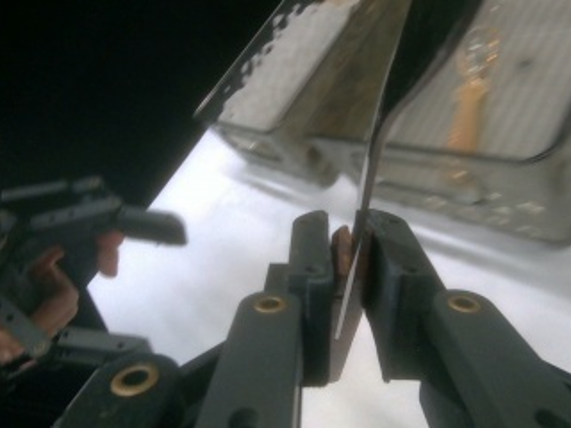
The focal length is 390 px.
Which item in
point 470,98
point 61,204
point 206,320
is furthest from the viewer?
point 206,320

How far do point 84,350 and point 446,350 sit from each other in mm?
186

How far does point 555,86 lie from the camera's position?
0.236 metres

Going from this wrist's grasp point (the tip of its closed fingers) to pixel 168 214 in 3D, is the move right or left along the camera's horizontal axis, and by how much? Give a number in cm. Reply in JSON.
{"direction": "left", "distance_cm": 8.9}

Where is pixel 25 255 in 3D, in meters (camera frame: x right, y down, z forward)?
(-0.149, 0.024, 0.233)

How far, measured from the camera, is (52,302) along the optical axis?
26.3 cm

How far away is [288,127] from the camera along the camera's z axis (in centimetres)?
28.7

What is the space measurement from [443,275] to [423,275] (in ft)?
0.556

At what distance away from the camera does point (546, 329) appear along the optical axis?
17.5cm

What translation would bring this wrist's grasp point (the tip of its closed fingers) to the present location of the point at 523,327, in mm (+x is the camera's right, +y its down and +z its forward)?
(101, 49, 71)

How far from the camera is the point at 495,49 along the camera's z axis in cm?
28.7

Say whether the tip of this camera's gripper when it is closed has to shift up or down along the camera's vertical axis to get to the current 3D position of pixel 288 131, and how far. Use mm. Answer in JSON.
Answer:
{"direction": "up", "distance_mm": 68}

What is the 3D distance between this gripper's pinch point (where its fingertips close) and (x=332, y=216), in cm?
20.0

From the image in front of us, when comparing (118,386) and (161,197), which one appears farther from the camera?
(161,197)

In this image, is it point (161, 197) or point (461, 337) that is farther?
point (161, 197)

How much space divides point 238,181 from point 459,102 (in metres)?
0.244

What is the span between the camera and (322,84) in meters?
0.292

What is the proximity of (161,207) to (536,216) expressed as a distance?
0.449 meters

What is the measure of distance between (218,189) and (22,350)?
11.00 inches

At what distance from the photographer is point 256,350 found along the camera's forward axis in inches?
2.29

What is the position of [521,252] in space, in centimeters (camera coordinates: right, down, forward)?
(12.8, 2.1, 20.0)

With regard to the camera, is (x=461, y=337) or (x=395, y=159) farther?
(x=395, y=159)

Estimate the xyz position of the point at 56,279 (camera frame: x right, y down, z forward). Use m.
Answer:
(-0.152, 0.043, 0.268)

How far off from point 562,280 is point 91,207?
0.266 m

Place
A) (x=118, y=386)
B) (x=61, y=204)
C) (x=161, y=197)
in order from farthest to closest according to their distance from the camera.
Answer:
(x=161, y=197)
(x=61, y=204)
(x=118, y=386)

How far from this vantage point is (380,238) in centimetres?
8.4

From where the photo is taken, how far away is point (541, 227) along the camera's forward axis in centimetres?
18.0
